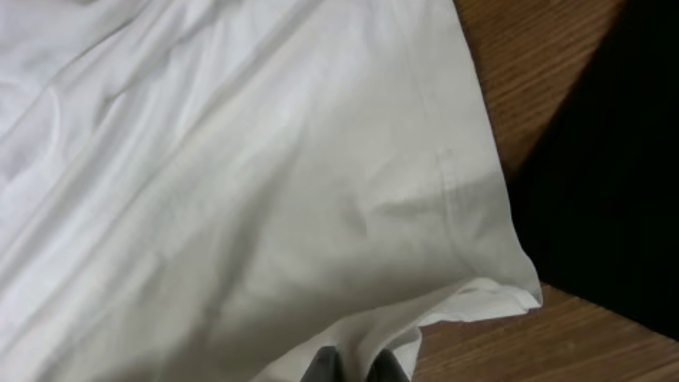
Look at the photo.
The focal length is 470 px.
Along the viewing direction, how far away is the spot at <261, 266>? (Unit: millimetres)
229
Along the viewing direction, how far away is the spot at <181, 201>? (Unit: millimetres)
236
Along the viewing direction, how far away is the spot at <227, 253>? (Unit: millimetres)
233
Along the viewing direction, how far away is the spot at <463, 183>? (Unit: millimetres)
201
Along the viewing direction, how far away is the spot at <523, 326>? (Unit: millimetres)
207
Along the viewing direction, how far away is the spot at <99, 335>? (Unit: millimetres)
258
